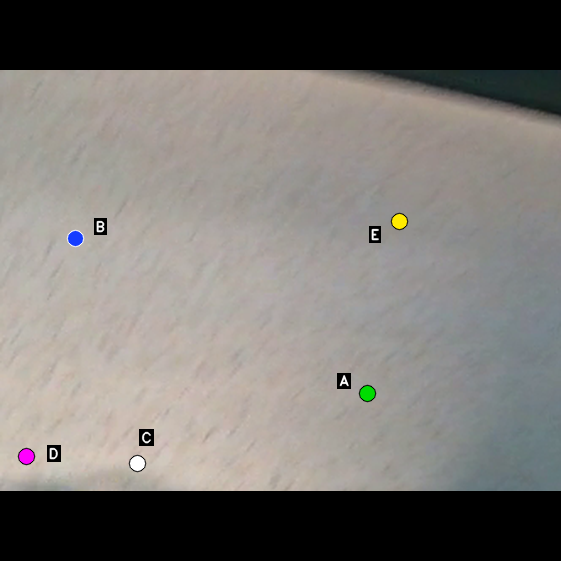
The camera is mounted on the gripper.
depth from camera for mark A Around 44.1 cm.
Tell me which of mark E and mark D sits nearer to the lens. Mark D.
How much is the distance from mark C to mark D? Around 6.0 cm.
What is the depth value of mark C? Around 39.0 cm.
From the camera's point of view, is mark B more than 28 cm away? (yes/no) Yes.
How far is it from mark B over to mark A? Around 21.7 cm.
